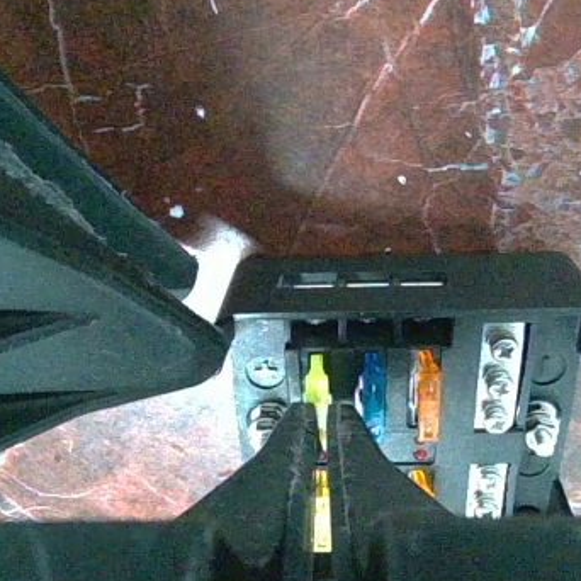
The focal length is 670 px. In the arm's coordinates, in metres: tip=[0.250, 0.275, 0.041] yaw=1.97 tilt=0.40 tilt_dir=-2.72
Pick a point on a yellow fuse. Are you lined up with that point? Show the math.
Yellow fuse: at (316, 379)
Where the gripper would land: (305, 395)
Gap right in the image ~ 0.003 m
Gap up in the image ~ 0.006 m
Image right, in the arm's axes = (cos(yaw), sin(yaw)) = (cos(1.97), sin(1.97)) = (-0.389, 0.921)
Image up, in the arm's axes = (-sin(yaw), cos(yaw)) = (-0.921, -0.389)
Move = gap right * image right + gap up * image up = 0.003 * (-0.389, 0.921) + 0.006 * (-0.921, -0.389) = (-0.007, 0.000) m
Goal = tip + move = (0.250, 0.275) + (-0.007, 0.000) = (0.243, 0.275) m
Length of the move = sqrt((-0.007)**2 + 0.000**2) = 0.007 m
Lined up (within 0.02 m)? 0.007 < 0.02, so yes
